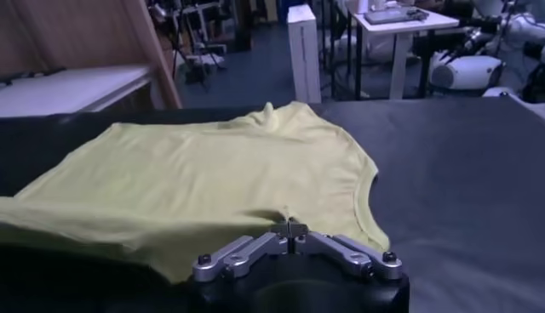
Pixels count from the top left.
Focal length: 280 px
Question: is the shirt seen at (x=213, y=175) closer than 0.97 meters to the camera
Yes or no?
Answer: yes

Question: From where the camera stands, is the surface at (x=176, y=119) or the surface at (x=454, y=100) closer? Answer in a sentence.
Answer: Measured from the camera, the closer of the surface at (x=176, y=119) and the surface at (x=454, y=100) is the surface at (x=454, y=100).

Question: Of the surface at (x=505, y=118) and the surface at (x=333, y=190), which is a longer way from the camera? Answer in a sentence.
Answer: Checking the surface at (x=505, y=118) against the surface at (x=333, y=190), the farther from the camera turns out to be the surface at (x=505, y=118).

